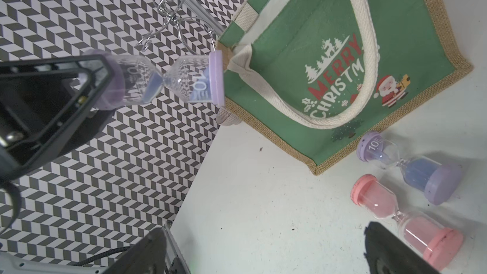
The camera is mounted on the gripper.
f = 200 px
**If I nudge the pink hourglass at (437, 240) horizontally to decrease its separation from the gripper, does it move left or right?**
left

**Suppose the pink hourglass gets flicked horizontally so it leaves the picture as soon as possible. Does it go left or right?**
right

